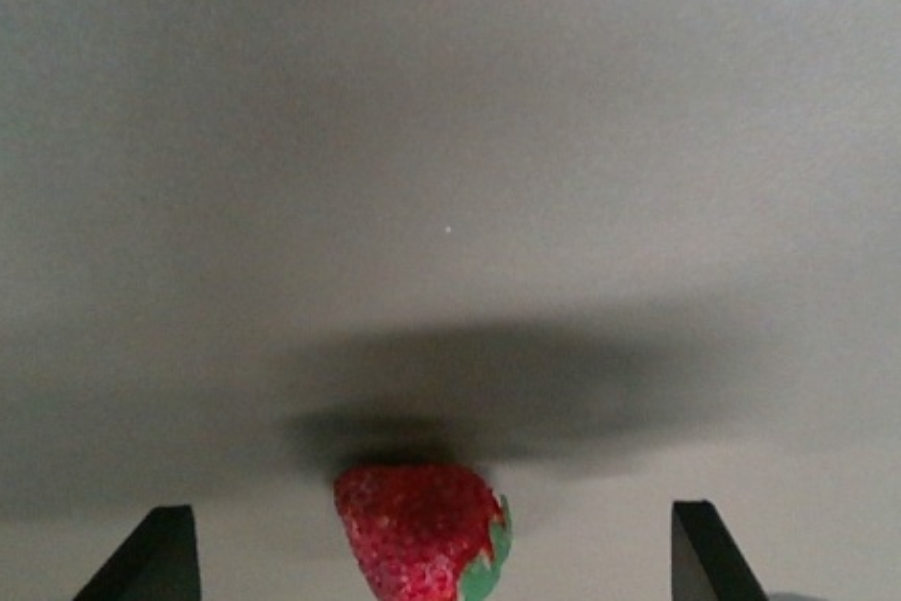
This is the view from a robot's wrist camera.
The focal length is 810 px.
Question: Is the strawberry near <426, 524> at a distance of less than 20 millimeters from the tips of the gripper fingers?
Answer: Yes

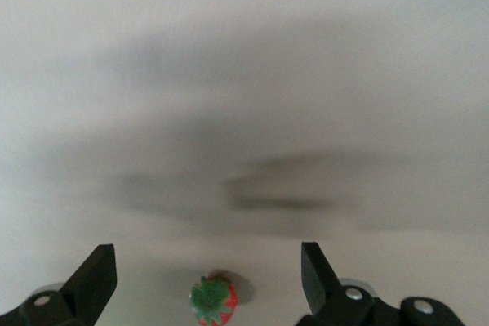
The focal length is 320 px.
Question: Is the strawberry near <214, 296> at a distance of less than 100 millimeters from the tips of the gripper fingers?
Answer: Yes

